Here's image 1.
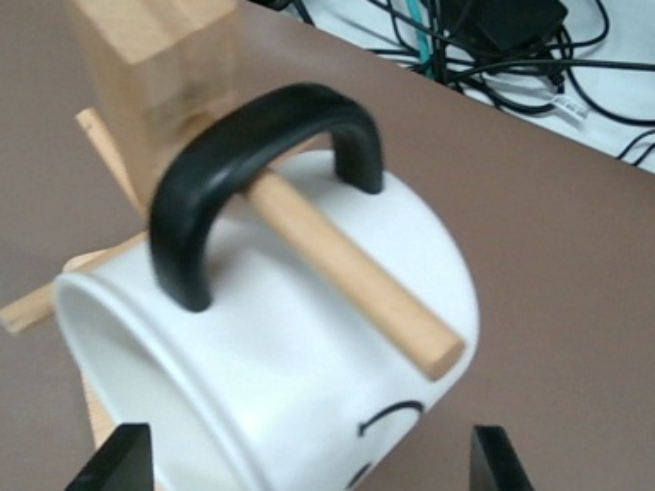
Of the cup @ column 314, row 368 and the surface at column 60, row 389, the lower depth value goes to the cup @ column 314, row 368.
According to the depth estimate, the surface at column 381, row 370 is 0.160 metres from the camera.
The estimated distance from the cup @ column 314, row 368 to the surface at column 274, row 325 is 0.013 metres.
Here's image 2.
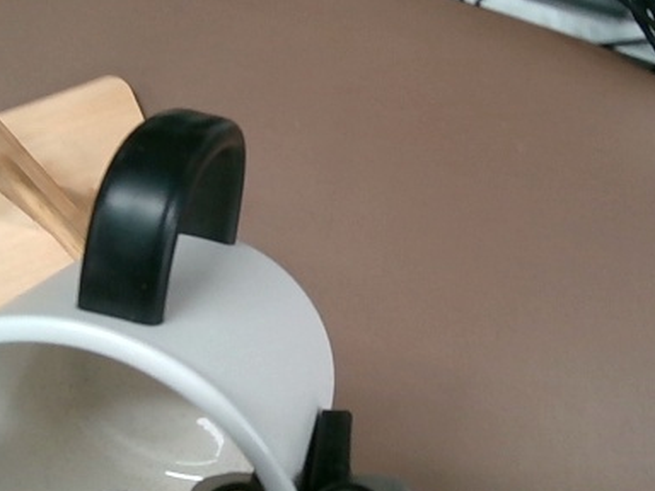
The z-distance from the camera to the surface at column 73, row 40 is 0.489 metres.
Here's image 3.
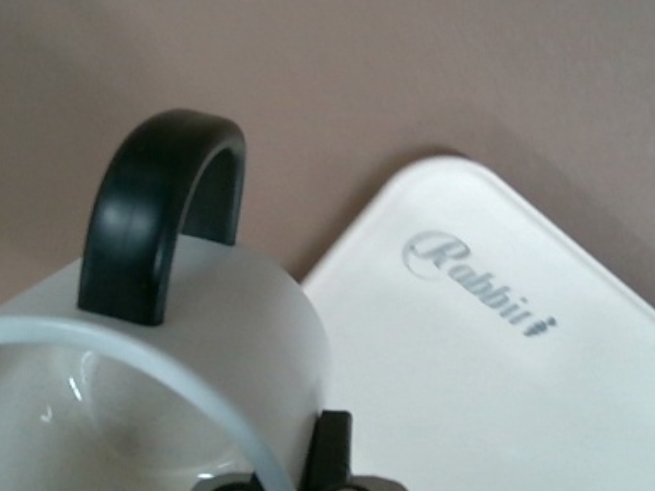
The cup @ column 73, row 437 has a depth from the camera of 0.193 metres.
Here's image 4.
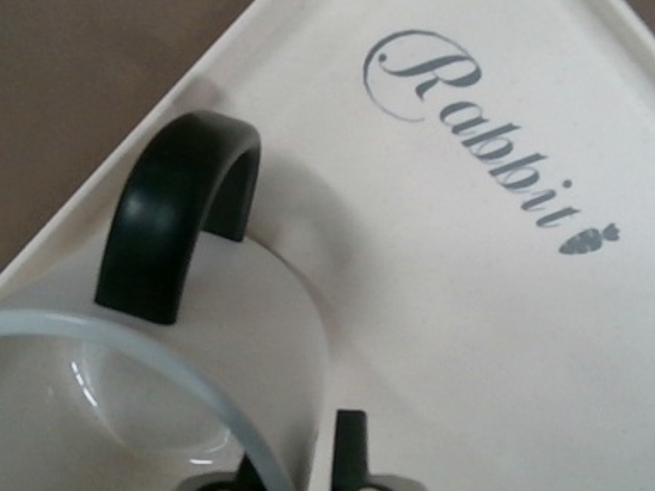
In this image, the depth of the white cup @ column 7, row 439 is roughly 0.171 metres.
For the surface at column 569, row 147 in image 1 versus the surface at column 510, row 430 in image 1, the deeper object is the surface at column 569, row 147 in image 1.
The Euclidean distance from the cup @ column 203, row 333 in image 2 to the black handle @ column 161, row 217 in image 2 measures 0.026 metres.
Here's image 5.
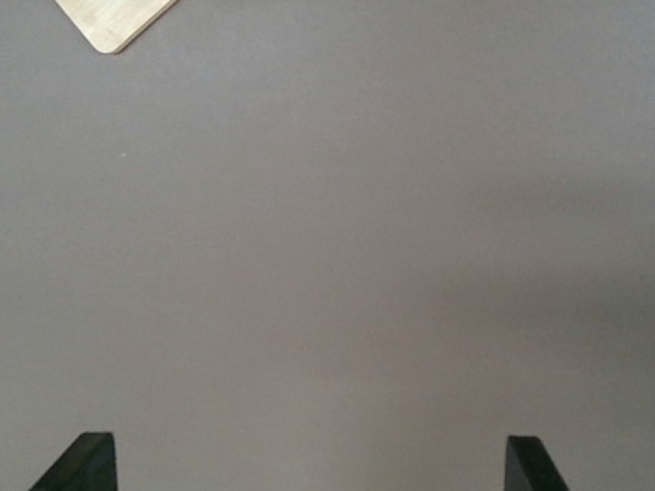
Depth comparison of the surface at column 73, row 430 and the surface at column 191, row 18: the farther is the surface at column 73, row 430.
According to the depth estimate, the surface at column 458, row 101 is 0.585 metres from the camera.
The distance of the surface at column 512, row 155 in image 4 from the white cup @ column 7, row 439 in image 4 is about 0.152 metres.
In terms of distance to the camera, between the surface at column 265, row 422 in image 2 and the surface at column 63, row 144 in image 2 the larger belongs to the surface at column 63, row 144 in image 2.
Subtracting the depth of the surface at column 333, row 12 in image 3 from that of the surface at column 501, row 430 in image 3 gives 0.070 metres.
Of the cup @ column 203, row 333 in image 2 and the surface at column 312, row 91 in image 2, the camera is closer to the cup @ column 203, row 333 in image 2.
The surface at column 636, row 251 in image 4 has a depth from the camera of 0.186 metres.
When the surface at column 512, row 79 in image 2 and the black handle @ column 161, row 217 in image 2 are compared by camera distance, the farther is the surface at column 512, row 79 in image 2.
